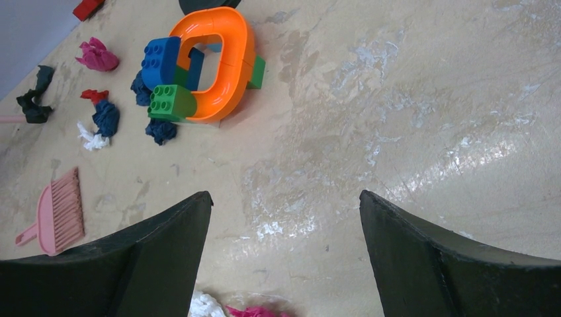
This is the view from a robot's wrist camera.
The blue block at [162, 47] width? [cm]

3.6 cm

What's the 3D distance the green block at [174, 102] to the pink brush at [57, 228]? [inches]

13.4 in

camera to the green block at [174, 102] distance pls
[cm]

29.4 cm

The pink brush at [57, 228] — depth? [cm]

45.4 cm

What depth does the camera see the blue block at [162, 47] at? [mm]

315 mm

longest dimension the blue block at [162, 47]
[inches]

2.2 in

